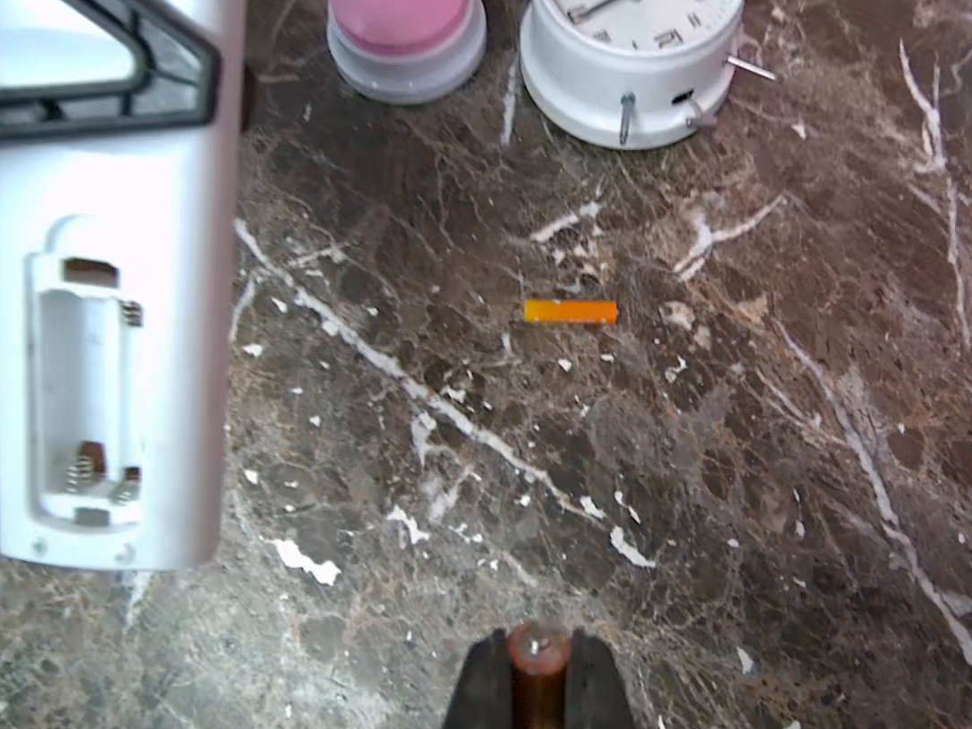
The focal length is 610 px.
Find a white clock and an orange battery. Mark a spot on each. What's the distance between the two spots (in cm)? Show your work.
White clock: pixel (631, 21), depth: about 29.0 cm
Orange battery: pixel (541, 310), depth: about 27.9 cm
Gap in the image plane: about 13.7 cm
Depth gap = 29.0 - 27.9 = 1.1 cm
Total distance = sqrt(gap in the image plane^2 + depth gap^2) = sqrt(13.7^2 + 1.1^2) = 13.7 cm
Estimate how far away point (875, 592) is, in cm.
24.6
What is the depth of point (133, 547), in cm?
14.5
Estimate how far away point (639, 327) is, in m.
0.284
